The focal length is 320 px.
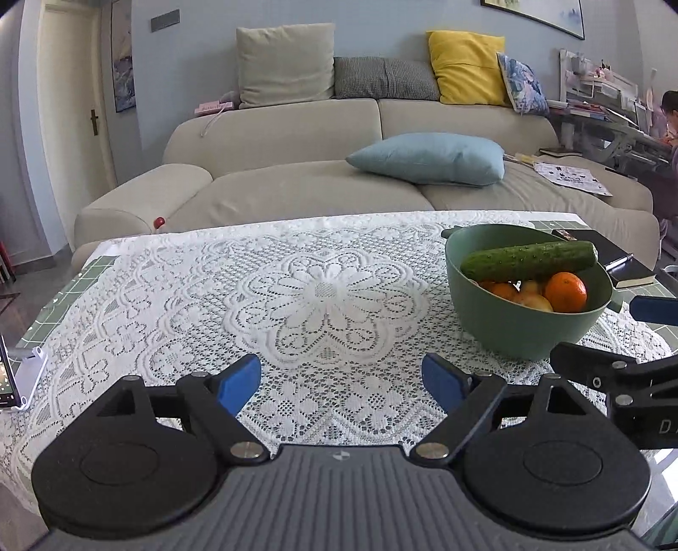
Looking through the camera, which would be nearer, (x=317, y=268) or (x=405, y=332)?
(x=405, y=332)

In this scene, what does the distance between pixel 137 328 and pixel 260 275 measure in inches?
7.69

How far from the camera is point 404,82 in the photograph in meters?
1.20

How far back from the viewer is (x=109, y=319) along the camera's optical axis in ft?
1.22

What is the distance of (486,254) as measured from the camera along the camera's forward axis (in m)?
0.31

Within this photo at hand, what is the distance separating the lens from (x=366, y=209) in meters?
0.70

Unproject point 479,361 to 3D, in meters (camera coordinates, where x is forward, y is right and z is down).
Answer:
(0.287, 0.138, 0.078)

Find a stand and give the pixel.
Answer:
(28, 375)

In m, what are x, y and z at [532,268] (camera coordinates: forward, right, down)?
(0.287, 0.200, -0.015)

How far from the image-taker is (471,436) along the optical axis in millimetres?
64

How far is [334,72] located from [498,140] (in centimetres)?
83.1

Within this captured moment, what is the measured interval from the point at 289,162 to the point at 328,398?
3.860 feet

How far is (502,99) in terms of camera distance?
1235mm

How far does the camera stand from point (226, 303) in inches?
15.58

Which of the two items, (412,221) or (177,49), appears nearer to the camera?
(412,221)

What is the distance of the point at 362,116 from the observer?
48.29 inches

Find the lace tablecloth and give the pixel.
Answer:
[321, 296]

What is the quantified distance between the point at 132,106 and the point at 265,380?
9.324 feet

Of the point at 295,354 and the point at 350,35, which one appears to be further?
the point at 350,35
